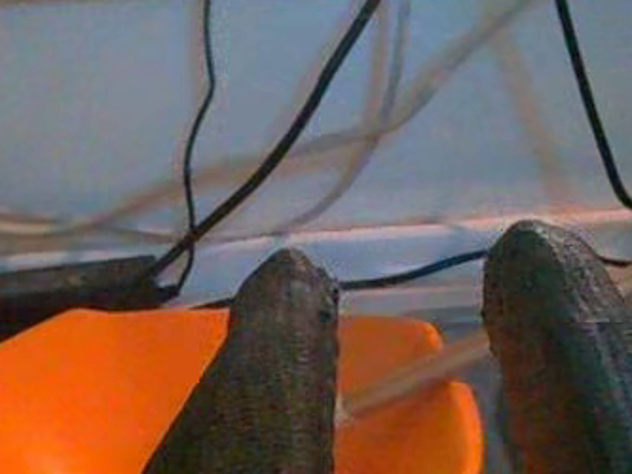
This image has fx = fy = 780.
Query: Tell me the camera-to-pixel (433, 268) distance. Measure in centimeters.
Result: 50.1 cm
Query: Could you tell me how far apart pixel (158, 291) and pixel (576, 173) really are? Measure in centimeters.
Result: 27.7 cm
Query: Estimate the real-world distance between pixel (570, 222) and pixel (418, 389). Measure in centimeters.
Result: 30.5 cm
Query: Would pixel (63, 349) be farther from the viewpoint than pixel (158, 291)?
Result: Nope
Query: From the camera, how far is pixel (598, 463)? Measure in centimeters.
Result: 6.1 cm
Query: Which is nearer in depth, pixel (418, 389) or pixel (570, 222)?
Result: Pixel (418, 389)
